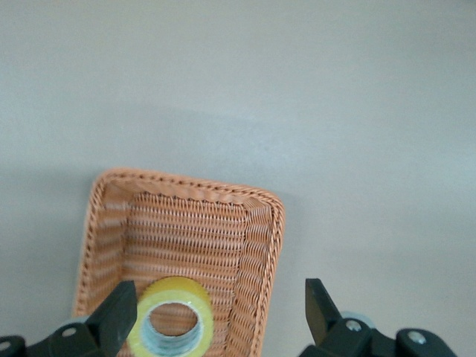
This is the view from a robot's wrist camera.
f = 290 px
Is the tape less than 20 centimetres away from the gripper tips or not? Yes or no?
no
What is the lateral distance, with direction, from the gripper tips to the basket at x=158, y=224? A rough figure will do. Say it as you would aloud.
ten centimetres to the left
how far ahead along the gripper direction is the basket
A rough figure will do. Say it as you would aloud.
twenty-four centimetres
